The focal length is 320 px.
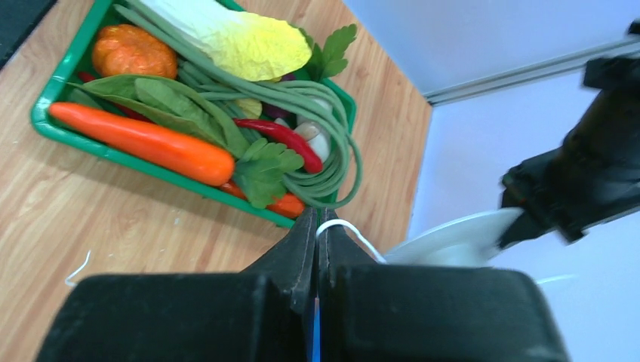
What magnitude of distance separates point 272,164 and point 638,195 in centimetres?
35.5

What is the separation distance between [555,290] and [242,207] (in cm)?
52.9

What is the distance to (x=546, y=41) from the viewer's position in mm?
659

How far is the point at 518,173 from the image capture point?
0.968ft

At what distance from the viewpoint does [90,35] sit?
30.4 centimetres

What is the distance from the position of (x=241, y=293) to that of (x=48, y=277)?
39.5cm

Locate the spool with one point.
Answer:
(453, 237)

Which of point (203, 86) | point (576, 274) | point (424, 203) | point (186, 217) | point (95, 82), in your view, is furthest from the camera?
point (424, 203)

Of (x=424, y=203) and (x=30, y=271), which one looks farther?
(x=424, y=203)

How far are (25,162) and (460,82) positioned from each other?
0.87 meters

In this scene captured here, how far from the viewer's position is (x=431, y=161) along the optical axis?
82.1 centimetres

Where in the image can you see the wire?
(346, 225)

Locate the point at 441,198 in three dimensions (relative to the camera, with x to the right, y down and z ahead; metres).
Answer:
(0.292, 0.045, 0.753)

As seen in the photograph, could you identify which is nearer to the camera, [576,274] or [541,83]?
[576,274]

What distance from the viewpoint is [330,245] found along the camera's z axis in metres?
0.10

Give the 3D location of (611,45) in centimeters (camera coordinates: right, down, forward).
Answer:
(57.3, -26.0, 62.4)

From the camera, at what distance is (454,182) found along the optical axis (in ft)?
2.46

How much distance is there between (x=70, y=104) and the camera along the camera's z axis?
0.28 m

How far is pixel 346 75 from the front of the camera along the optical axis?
2.112 feet
